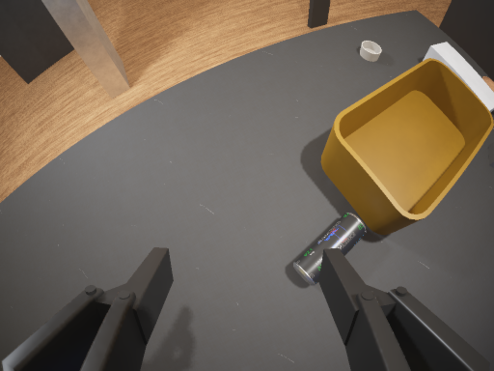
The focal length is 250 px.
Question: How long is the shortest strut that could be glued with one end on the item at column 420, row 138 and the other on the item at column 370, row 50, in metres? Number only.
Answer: 0.124

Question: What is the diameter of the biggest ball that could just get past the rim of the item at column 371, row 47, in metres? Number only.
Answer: 0.054

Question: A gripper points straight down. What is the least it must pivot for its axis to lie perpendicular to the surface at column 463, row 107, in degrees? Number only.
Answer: 90

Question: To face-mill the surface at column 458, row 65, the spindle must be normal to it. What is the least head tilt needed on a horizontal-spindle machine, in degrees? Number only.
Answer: 89

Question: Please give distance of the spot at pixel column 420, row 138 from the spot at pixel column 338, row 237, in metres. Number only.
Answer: 0.332

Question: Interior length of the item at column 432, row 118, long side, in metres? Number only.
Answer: 0.382

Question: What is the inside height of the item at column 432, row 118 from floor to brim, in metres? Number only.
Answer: 0.114

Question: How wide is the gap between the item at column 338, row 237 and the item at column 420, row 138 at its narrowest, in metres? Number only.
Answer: 0.022

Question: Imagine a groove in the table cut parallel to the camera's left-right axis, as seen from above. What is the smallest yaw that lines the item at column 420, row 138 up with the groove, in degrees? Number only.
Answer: 34

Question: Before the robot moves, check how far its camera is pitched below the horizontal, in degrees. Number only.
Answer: 69

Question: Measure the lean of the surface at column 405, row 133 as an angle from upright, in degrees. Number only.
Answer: 90

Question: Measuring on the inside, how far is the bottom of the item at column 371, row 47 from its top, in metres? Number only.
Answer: 0.026

